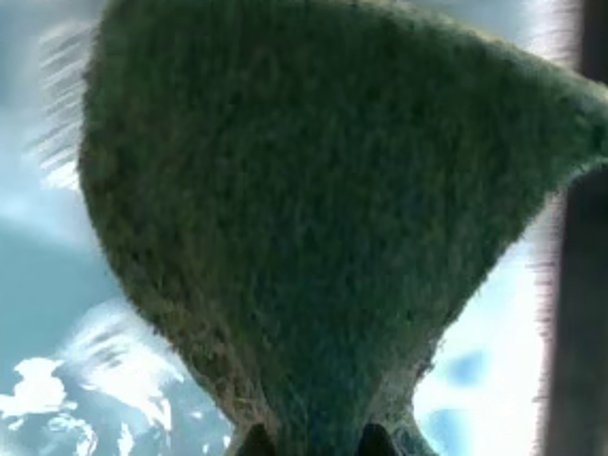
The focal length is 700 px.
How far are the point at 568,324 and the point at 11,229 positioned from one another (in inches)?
5.82

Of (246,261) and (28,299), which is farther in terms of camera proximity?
(28,299)

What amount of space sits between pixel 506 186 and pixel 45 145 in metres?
0.128

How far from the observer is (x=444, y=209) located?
0.081 metres

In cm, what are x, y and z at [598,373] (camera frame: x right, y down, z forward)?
(8.1, 4.0, 19.0)

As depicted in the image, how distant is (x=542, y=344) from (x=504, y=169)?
0.117m

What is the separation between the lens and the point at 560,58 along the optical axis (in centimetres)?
18.0

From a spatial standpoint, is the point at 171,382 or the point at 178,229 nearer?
the point at 178,229

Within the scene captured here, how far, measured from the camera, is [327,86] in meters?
0.078

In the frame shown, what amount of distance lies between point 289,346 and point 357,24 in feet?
0.124

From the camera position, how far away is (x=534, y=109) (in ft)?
0.272

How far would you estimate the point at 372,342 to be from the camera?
0.081 metres

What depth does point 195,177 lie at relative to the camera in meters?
0.080

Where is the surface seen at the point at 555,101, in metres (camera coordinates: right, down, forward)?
(0.031, -0.015, 0.083)

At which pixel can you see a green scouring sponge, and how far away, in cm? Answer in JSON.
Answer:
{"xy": [333, 216], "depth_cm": 8.0}

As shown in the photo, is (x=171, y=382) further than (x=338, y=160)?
Yes

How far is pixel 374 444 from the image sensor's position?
8.4 cm

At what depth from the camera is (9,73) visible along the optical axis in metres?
0.171
